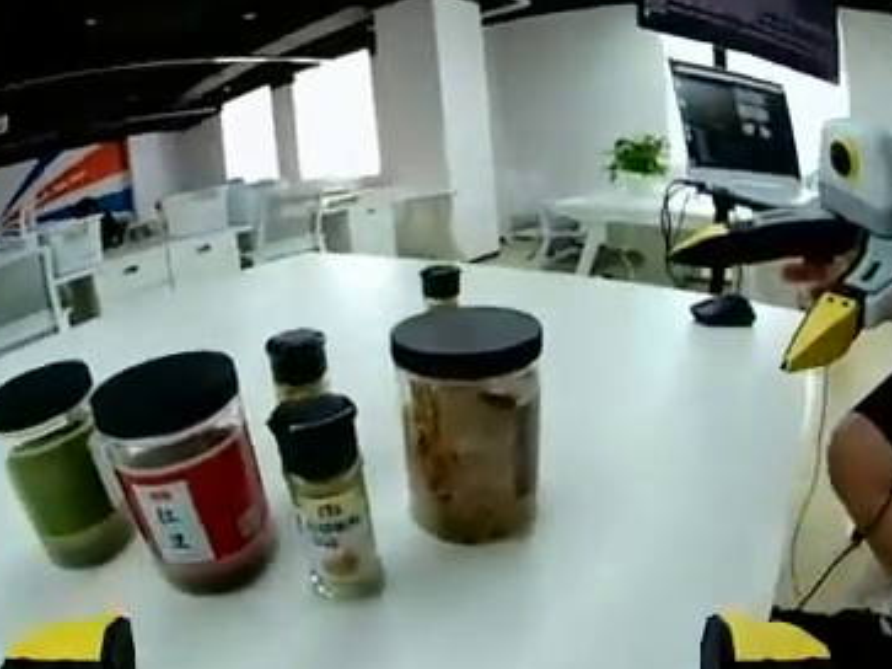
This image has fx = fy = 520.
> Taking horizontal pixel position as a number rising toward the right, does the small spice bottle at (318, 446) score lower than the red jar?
no
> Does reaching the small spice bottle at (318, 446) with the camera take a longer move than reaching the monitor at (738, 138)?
no
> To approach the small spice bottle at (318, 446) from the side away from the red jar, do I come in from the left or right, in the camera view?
right
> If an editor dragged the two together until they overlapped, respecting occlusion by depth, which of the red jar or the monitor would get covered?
the monitor
